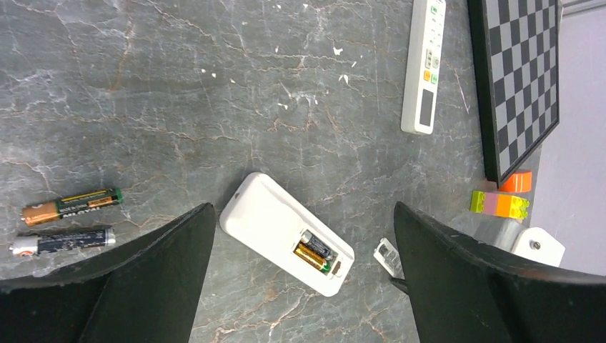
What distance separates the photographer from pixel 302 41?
249 millimetres

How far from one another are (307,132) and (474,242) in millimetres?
180

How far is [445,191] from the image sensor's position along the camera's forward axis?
40.8 centimetres

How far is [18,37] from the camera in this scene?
14.8 centimetres

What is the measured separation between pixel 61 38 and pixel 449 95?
39.0cm

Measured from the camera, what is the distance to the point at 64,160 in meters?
0.16

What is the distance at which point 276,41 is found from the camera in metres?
0.23

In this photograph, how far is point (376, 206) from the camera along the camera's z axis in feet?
1.06

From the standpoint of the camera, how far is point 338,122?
0.28 meters

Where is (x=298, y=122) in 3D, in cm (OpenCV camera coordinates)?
(-0.8, -4.1, 25.3)

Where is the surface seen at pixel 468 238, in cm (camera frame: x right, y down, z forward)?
(5.3, 2.2, 10.0)

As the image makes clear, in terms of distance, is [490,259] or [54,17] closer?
[490,259]

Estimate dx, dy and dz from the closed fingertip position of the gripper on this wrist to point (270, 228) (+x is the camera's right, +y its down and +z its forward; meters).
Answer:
(-0.025, 0.021, 0.072)

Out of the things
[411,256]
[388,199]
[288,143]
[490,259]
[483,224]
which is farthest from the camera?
[483,224]

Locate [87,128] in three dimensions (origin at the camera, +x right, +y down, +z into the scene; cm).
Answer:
(-12.0, -2.4, 16.7)

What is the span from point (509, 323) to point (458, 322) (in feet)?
0.08

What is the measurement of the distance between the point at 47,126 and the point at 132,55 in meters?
0.06

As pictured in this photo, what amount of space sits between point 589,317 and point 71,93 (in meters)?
0.21

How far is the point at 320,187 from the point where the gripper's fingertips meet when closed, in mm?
125

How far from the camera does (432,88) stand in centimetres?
33.5

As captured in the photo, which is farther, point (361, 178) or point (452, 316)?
point (361, 178)

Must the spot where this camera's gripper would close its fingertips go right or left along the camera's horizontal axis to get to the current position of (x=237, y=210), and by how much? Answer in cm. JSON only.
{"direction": "left", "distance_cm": 4.6}

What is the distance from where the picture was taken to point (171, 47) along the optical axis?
18.9cm

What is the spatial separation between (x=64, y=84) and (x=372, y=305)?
0.32 meters

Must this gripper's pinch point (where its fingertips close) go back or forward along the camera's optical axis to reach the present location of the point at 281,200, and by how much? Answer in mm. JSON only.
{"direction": "forward", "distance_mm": 76}

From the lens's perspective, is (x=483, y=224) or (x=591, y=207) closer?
(x=483, y=224)

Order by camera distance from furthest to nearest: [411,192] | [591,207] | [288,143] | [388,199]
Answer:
[591,207], [411,192], [388,199], [288,143]
